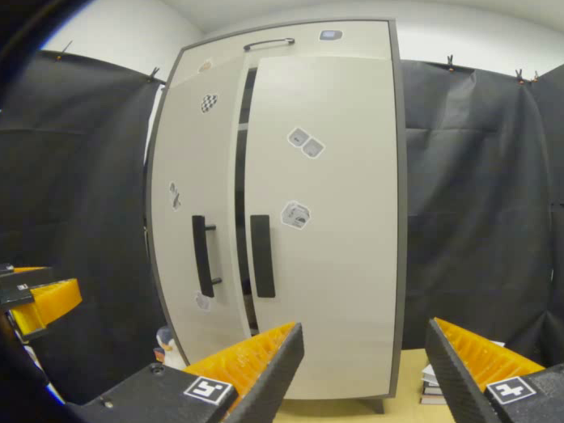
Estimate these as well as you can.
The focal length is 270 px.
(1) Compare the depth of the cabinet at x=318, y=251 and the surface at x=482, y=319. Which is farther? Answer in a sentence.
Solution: Between the cabinet at x=318, y=251 and the surface at x=482, y=319, the object deeper in the scene is the surface at x=482, y=319.
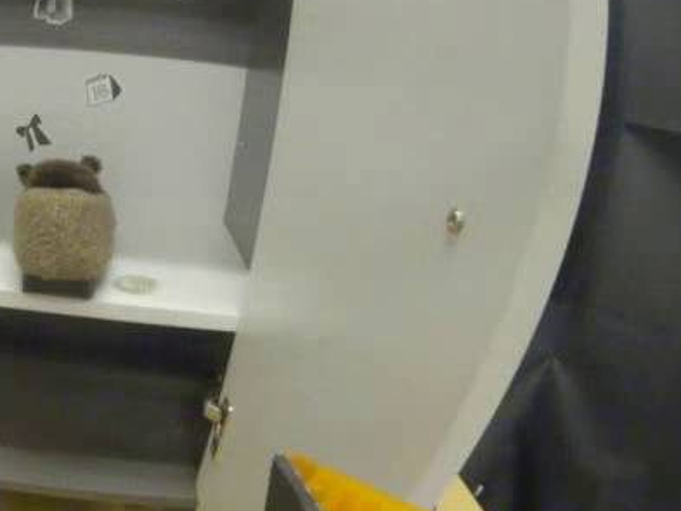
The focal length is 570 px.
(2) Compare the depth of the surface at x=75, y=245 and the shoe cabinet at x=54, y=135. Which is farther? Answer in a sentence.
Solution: Between the surface at x=75, y=245 and the shoe cabinet at x=54, y=135, the object deeper in the scene is the shoe cabinet at x=54, y=135.
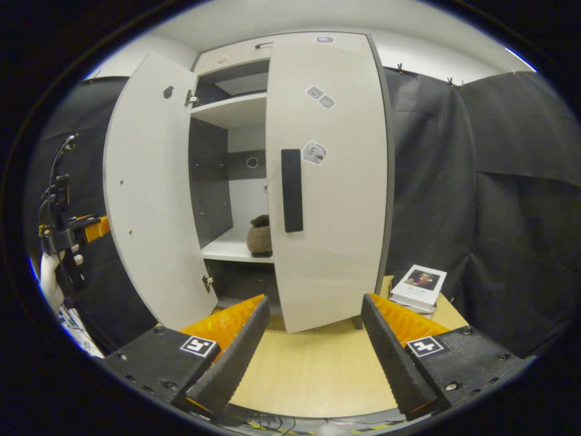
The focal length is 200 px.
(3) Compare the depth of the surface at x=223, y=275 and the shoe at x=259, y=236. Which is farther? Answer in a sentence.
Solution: Between the surface at x=223, y=275 and the shoe at x=259, y=236, the object deeper in the scene is the surface at x=223, y=275.
